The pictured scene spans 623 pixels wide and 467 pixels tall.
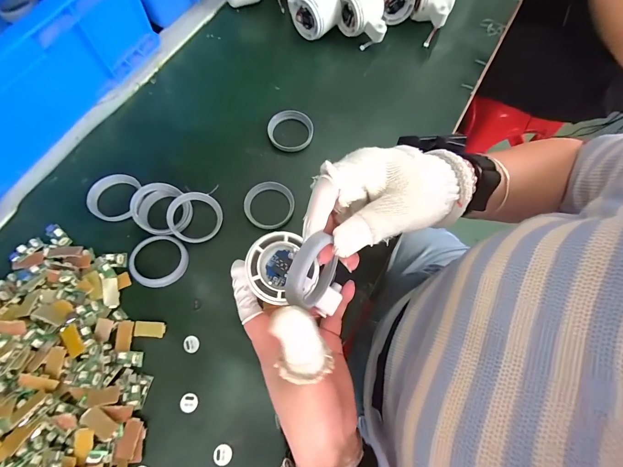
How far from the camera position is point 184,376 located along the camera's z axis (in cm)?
31.2

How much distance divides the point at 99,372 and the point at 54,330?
0.065 metres

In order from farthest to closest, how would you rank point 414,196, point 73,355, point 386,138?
point 386,138 → point 73,355 → point 414,196

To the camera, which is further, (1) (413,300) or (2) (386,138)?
(2) (386,138)

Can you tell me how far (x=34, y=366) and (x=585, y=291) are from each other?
1.498 ft

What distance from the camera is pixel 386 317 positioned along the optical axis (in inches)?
16.29

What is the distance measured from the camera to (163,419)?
0.300 m

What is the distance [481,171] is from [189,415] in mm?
355

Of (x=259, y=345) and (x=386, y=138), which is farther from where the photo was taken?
(x=386, y=138)

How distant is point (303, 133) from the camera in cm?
42.1

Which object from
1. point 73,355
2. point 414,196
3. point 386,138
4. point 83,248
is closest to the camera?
point 414,196

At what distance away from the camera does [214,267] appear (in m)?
0.358

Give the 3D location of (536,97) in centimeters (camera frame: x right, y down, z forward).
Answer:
(57.3, -34.8, 78.3)

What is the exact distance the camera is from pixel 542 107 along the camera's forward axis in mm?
802

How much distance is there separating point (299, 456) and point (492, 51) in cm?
59.3

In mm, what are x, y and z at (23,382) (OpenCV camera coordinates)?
(-270, 140, 288)

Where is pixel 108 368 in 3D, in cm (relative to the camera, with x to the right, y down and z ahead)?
(-20.2, 13.4, 30.5)

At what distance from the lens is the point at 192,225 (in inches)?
14.25

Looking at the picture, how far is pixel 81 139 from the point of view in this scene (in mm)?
403

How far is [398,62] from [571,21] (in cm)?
44.2

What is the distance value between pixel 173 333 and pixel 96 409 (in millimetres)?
88

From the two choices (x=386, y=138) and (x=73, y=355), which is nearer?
(x=73, y=355)

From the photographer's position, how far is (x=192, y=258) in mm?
351
